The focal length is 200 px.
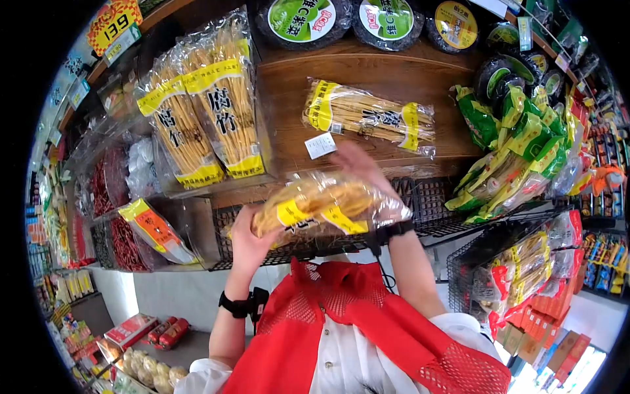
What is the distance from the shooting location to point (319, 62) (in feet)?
1.291

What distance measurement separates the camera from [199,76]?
0.849 feet

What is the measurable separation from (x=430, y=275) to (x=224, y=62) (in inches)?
21.36

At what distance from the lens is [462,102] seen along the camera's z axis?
1.694 feet

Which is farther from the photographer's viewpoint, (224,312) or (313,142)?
(313,142)

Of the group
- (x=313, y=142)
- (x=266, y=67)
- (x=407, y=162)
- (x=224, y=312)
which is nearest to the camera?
(x=224, y=312)

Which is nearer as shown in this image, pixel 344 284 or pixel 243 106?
pixel 243 106

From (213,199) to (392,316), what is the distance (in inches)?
27.45

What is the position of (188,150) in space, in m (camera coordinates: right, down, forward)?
(-0.351, -0.148, 0.380)

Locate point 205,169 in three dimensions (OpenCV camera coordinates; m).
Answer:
(-0.331, -0.108, 0.438)

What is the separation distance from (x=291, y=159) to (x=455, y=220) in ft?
2.189

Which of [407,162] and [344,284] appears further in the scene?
[407,162]

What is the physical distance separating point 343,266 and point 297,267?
0.126 m

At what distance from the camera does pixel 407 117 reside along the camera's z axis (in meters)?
0.493

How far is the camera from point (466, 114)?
491 mm

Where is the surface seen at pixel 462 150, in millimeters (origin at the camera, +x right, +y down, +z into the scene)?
(438, -209, 566)

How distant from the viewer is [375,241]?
0.372 meters

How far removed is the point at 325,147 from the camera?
1.729 ft

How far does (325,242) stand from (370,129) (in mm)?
388

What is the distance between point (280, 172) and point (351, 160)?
22.3cm

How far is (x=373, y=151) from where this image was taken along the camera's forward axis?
1.750ft

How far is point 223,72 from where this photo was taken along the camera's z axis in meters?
0.268

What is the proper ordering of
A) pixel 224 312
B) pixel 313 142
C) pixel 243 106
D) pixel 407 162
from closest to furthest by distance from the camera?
pixel 224 312 < pixel 243 106 < pixel 313 142 < pixel 407 162
